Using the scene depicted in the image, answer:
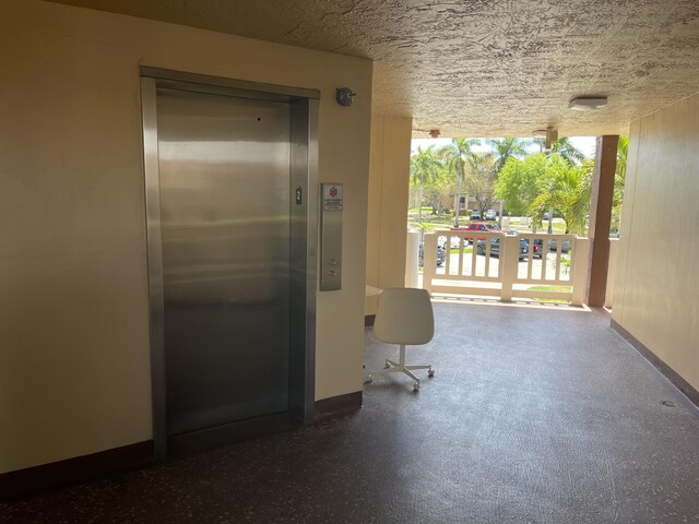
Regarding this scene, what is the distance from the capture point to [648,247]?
4.86 metres

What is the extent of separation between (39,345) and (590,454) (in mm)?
3167

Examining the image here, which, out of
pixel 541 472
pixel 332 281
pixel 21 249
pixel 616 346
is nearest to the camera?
pixel 21 249

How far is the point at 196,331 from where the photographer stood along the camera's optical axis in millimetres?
3002

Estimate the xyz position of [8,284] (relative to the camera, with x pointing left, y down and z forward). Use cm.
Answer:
(164, 11, 230)

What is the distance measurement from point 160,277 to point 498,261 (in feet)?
18.5

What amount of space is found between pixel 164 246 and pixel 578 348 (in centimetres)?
425

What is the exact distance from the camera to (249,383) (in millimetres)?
3260

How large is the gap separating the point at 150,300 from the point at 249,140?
115 centimetres

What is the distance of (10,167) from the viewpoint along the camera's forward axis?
2244mm

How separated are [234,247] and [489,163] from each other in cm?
2365

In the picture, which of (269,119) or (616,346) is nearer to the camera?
(269,119)

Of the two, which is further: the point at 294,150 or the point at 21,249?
the point at 294,150

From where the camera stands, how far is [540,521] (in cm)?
231

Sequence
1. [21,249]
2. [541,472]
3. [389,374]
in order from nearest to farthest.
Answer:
[21,249]
[541,472]
[389,374]

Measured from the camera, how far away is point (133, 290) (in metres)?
2.59

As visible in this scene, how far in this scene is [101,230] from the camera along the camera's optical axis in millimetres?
2469

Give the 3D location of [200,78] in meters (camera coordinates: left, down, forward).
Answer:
(0.81, -1.00, 2.61)

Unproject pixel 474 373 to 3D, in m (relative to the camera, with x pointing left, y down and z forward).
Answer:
(-1.10, 0.99, 4.23)

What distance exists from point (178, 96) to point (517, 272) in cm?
566

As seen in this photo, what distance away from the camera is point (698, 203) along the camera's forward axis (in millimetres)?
3812

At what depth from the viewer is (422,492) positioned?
252 cm
